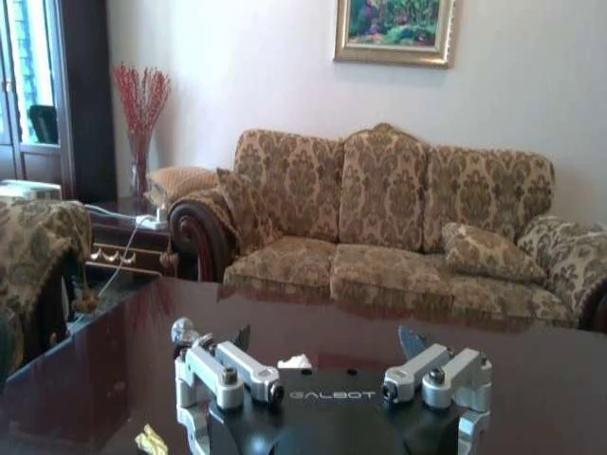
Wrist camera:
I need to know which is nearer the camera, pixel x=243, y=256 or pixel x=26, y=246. Pixel x=26, y=246
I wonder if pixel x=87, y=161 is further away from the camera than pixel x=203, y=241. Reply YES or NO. YES
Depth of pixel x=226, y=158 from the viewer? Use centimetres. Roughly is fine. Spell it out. Two hundred forty-six centimetres
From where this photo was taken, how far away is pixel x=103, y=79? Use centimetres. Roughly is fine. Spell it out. Two hundred forty-two centimetres
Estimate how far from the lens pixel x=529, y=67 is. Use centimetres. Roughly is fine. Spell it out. Two hundred eleven centimetres
